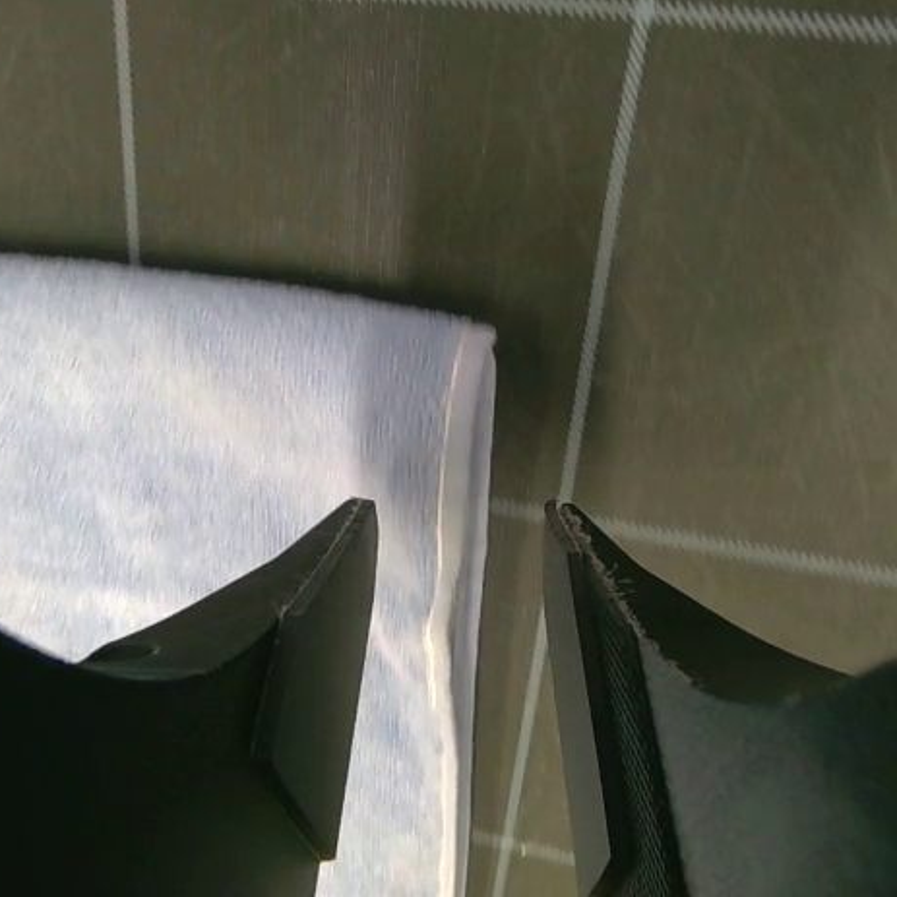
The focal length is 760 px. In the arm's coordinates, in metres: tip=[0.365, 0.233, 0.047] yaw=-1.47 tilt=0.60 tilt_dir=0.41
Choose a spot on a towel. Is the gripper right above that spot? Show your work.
Towel: at (86, 442)
Spot straight below the gripper: (469, 498)
Offset right in the picture ≈ -0.106 m
Offset up in the picture ≈ 0.000 m
Picture right, in the arm's axes = (cos(yaw), sin(yaw)) = (cos(-1.47), sin(-1.47)) = (0.101, -0.995)
Picture up, in the arm's axes = (-sin(yaw), cos(yaw)) = (0.995, 0.101)
Move = offset right · picture right + offset up · picture up = -0.106 · (0.101, -0.995) + 0.000 · (0.995, 0.101) = (-0.011, 0.105) m
Goal = tip + move = (0.365, 0.233) + (-0.011, 0.105) = (0.354, 0.338) m
Distance to move = √((-0.011)² + 0.105²) = 0.106 m
Lined up (within 0.02 m)? 0.106 ≥ 0.02, so no
